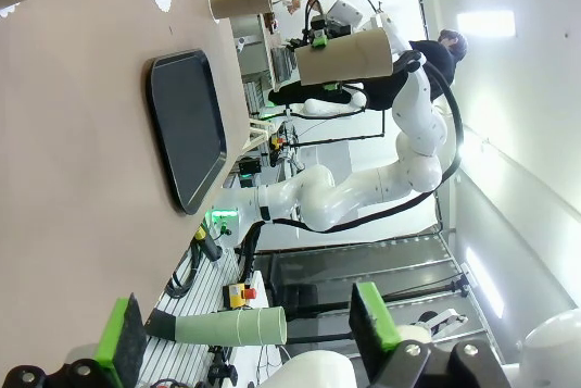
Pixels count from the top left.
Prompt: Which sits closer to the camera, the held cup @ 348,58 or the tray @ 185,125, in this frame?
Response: the held cup

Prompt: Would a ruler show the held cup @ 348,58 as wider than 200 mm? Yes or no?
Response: no

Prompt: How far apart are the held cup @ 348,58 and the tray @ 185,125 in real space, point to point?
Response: 32.5 cm

